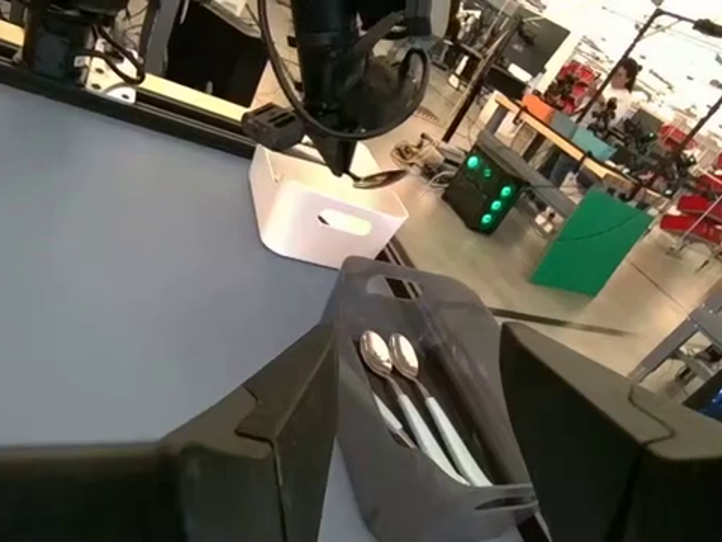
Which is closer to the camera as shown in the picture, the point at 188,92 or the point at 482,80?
the point at 188,92

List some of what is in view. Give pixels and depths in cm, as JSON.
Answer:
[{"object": "black bin", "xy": [468, 407], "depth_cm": 41.9}]

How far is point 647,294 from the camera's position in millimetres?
4196

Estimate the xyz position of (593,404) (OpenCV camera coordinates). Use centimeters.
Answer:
(3.3, 1.9, 6.8)

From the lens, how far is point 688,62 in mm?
3694

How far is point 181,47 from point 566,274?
2.739 metres

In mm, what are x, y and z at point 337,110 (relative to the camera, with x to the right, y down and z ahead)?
(-20, -140, 426)

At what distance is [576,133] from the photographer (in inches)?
126.78

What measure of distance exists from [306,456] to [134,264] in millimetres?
354

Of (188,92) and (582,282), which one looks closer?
(188,92)

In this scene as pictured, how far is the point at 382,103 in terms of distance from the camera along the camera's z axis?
0.408 m

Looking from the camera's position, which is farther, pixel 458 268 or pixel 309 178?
pixel 458 268

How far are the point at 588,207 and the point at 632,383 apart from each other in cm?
334.4

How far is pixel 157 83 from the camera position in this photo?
2.179 ft

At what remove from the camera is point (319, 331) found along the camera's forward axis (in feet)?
0.322

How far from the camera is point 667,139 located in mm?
3325

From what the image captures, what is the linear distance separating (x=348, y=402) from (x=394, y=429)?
0.172 feet

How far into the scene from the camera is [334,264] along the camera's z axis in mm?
509
